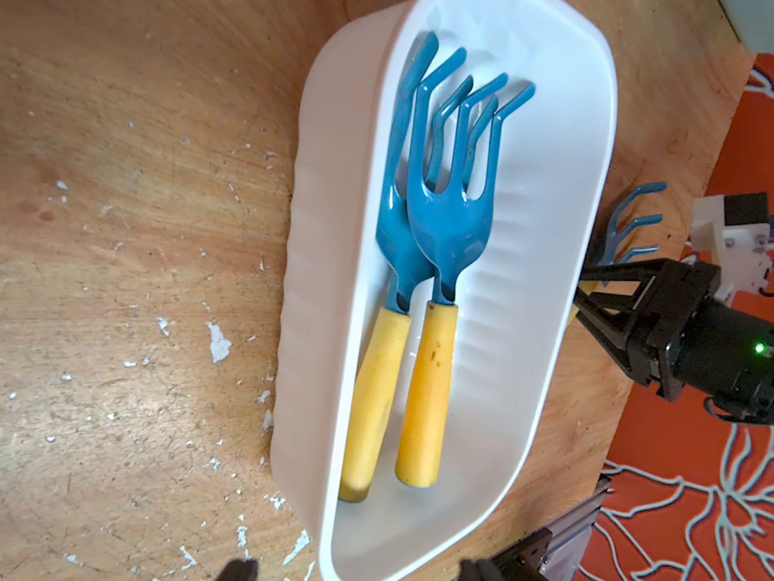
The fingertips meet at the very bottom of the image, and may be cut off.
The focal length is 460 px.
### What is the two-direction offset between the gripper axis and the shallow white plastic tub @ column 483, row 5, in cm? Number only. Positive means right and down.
(4.8, -10.9)

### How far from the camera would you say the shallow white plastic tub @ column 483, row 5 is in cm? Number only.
16.6

